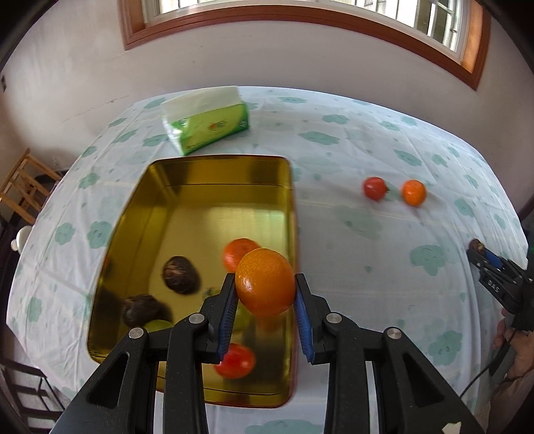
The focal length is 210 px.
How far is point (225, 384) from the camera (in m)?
0.14
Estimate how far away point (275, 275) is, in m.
0.10
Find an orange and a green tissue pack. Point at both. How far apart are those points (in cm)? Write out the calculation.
Orange: pixel (264, 274), depth ≈ 10.4 cm
Green tissue pack: pixel (197, 118), depth ≈ 27.4 cm
Difference across the image ≈ 21.9 cm
Depth difference = 27.4 - 10.4 = 17.0 cm
Distance = sqrt(difference across the image^2 + depth difference^2) = sqrt(21.9^2 + 17.0^2) = 27.7 cm
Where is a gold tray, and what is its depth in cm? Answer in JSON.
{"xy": [188, 205], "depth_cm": 24.4}
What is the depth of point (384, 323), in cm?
16.5
